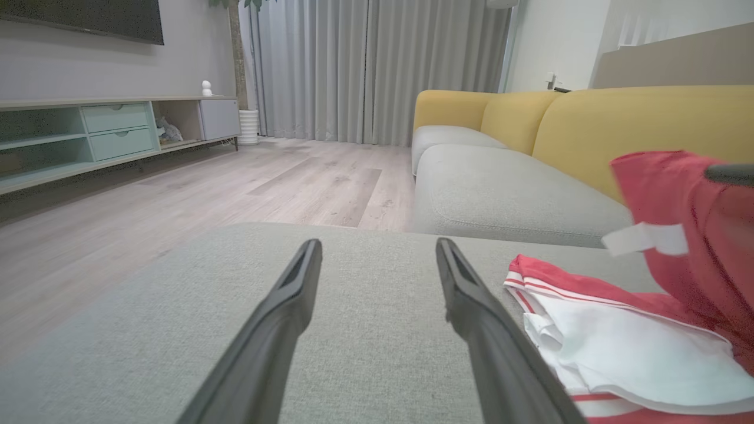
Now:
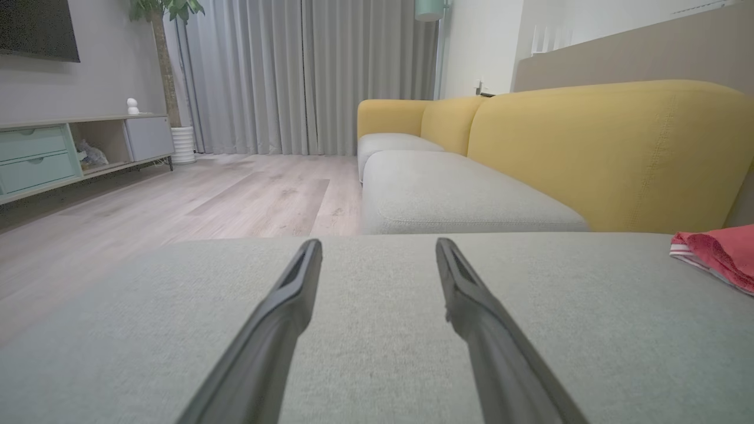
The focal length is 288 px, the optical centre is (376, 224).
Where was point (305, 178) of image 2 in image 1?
[358, 166]
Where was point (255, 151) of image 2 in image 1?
[313, 136]
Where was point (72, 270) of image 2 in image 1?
[146, 235]
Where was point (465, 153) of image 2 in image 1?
[530, 152]
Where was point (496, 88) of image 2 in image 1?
[572, 83]
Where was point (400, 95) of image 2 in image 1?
[463, 86]
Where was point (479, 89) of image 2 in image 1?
[552, 83]
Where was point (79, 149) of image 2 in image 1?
[158, 126]
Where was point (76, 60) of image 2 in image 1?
[161, 43]
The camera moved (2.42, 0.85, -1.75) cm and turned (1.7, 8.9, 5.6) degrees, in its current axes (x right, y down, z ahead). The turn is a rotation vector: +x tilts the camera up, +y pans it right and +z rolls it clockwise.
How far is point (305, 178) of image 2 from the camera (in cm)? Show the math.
In image 1: (358, 166)
Lens distortion: small
With the camera's turn undone = (358, 166) rotated by (-1.7, -8.9, -5.6) degrees = (307, 178)
Disparity in x = 307 - 305 = 2 px, too small to triangulate
Depth by eye ≈ 246.9 cm
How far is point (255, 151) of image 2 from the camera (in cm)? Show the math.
In image 1: (313, 136)
Lens distortion: small
With the camera's turn undone = (313, 136) rotated by (-1.7, -8.9, -5.6) degrees = (256, 150)
Disparity in x = 256 - 255 = 1 px, too small to triangulate
Depth by eye ≈ 367.8 cm
